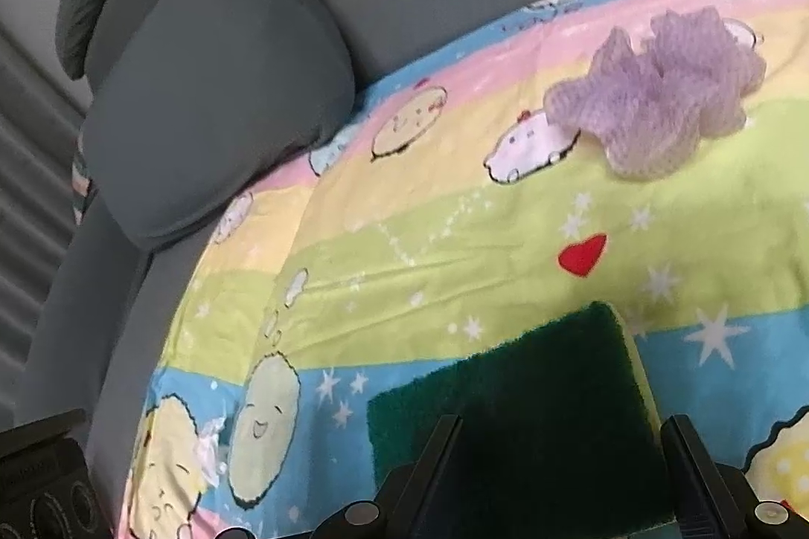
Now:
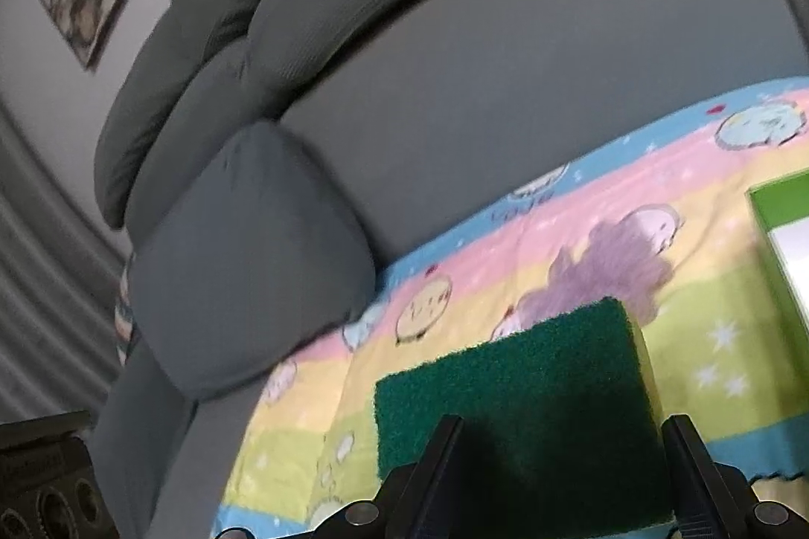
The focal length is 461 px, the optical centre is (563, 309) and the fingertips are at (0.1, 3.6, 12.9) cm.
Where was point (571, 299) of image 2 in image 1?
[626, 92]
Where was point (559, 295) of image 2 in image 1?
[605, 88]
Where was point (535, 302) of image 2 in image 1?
[571, 91]
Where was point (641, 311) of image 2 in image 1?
[726, 118]
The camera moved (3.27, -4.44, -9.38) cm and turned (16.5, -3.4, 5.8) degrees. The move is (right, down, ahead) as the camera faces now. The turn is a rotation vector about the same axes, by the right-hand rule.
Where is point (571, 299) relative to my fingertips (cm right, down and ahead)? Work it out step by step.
Match in image 1: (626, 92)
Lens distortion: too large to triangulate
Depth ≈ 33.3 cm
Right of the camera = (x - centre x) · depth / focal length = (571 - 563) · 33.3 / 461 = 0.6 cm
Down from the camera = (y - centre y) · depth / focal length = (299 - 309) · 33.3 / 461 = -0.7 cm
From the fingertips = (right, down, depth) - fingertips = (0.6, -0.7, 33.3) - (0.1, 3.6, 12.9) = (0.5, -4.3, 20.4) cm
Is that point where the fingertips would close? no
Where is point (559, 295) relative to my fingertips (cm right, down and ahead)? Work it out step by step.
Match in image 1: (605, 88)
Lens distortion: too large to triangulate
Depth ≈ 34.4 cm
Right of the camera = (x - centre x) · depth / focal length = (559 - 563) · 34.4 / 461 = -0.3 cm
Down from the camera = (y - centre y) · depth / focal length = (295 - 309) · 34.4 / 461 = -1.0 cm
From the fingertips = (right, down, depth) - fingertips = (-0.3, -1.0, 34.4) - (0.1, 3.6, 12.9) = (-0.4, -4.6, 21.5) cm
Is that point where the fingertips would close? no
